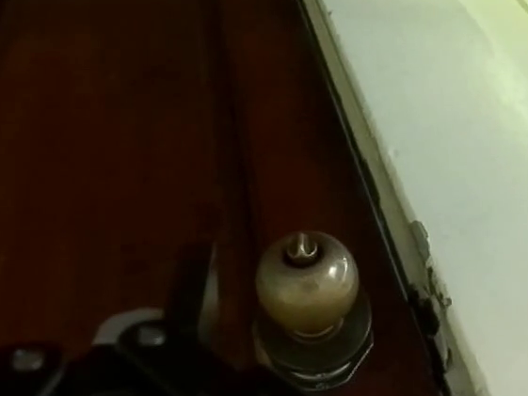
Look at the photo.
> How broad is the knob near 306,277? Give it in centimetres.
The knob near 306,277: about 5.2 centimetres.
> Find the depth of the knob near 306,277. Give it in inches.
Around 13.4 inches.
